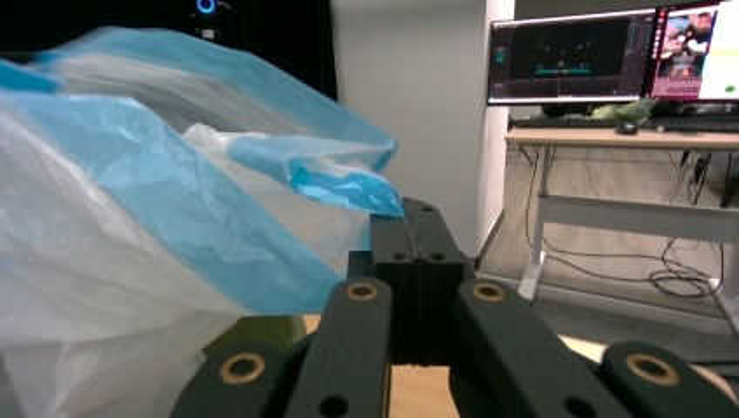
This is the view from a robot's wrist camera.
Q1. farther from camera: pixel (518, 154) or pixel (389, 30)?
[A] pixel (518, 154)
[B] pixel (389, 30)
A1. [A] pixel (518, 154)

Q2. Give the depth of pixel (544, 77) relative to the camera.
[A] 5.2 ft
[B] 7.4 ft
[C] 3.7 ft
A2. [A] 5.2 ft

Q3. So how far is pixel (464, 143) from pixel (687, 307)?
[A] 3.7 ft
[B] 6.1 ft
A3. [A] 3.7 ft

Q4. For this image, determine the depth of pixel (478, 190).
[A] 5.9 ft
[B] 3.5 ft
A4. [A] 5.9 ft

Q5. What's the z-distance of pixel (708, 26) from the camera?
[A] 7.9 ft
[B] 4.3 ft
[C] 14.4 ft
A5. [B] 4.3 ft

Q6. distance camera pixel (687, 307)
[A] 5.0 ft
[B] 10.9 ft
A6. [A] 5.0 ft

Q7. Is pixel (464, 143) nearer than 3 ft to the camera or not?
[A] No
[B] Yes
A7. [A] No

